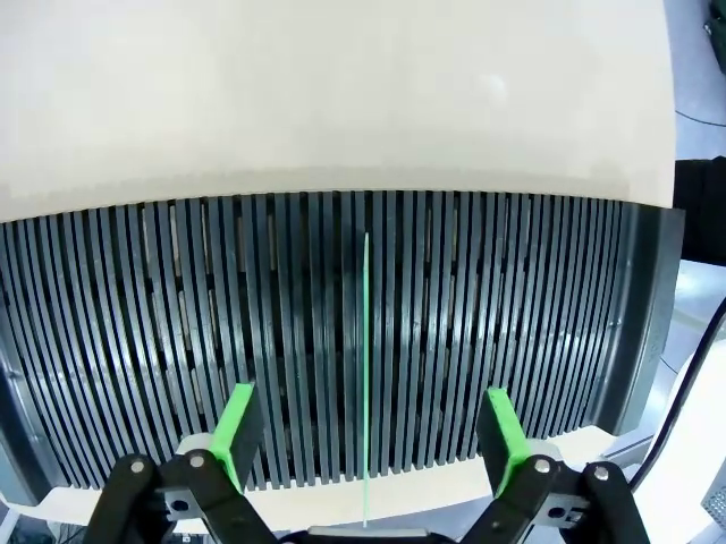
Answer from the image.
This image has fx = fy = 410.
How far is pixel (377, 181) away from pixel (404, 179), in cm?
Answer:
The vector from pixel (377, 181) to pixel (404, 179) has a length of 1.6 centimeters.
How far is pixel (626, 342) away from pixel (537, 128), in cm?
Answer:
The vector from pixel (626, 342) to pixel (537, 128) has a length of 16.5 centimeters.
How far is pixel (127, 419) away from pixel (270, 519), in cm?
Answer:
The vector from pixel (127, 419) to pixel (270, 519) has a length of 13.1 centimeters.
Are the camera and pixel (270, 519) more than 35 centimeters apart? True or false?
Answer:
false
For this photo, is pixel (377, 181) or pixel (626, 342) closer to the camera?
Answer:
Weighing pixel (377, 181) against pixel (626, 342) for camera distance, the nearer is pixel (377, 181).
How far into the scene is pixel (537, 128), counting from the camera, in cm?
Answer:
The camera's distance to pixel (537, 128) comes out to 22.8 centimeters.
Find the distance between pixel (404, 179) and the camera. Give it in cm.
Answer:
From the viewpoint of this photo, pixel (404, 179) is 22.0 centimeters away.
